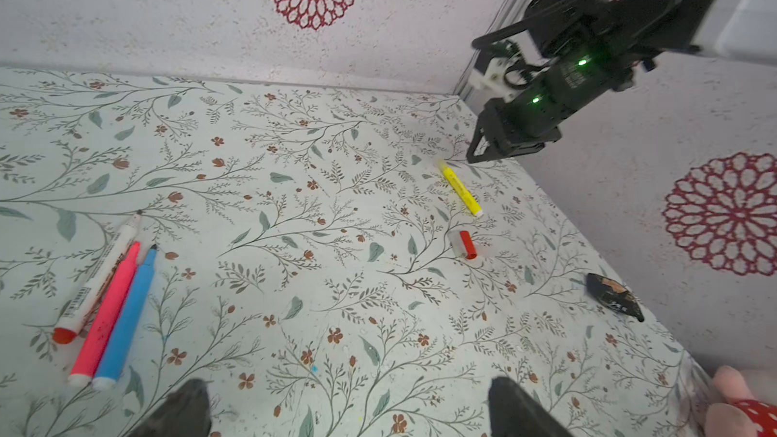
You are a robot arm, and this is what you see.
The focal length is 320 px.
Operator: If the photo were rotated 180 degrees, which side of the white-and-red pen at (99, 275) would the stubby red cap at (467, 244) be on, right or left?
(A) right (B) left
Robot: (B) left
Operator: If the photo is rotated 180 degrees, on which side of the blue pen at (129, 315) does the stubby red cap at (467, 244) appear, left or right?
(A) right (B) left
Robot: (B) left
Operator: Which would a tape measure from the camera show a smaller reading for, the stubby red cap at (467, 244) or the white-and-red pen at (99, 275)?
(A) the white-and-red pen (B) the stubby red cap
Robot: (A) the white-and-red pen
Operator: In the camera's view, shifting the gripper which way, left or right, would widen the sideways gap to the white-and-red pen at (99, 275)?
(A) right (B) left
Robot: (A) right
